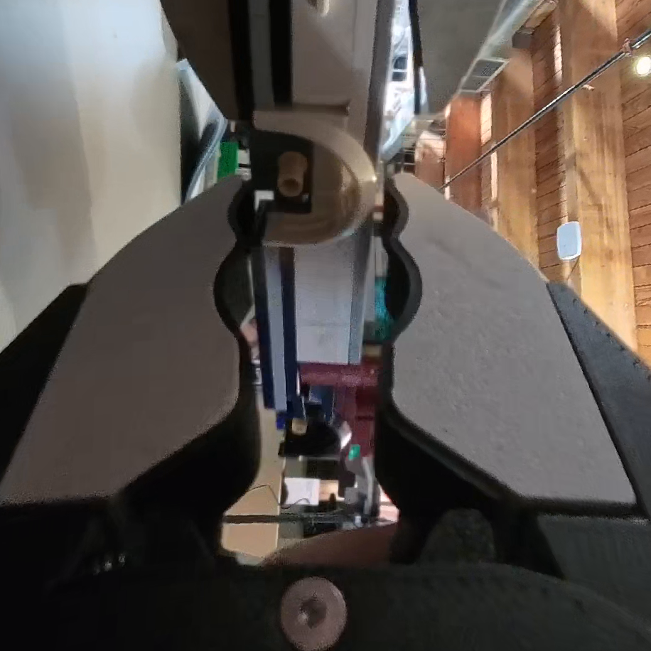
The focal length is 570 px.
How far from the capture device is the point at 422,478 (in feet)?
0.246

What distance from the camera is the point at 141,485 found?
0.069m

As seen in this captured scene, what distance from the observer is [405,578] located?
0.058 meters

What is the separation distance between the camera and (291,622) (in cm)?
5.7

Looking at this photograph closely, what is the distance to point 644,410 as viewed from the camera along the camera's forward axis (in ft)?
0.249

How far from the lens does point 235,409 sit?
0.076m

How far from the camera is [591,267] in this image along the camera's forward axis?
12.410 feet

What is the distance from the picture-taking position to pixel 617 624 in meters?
0.055

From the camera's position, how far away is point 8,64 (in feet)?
0.386
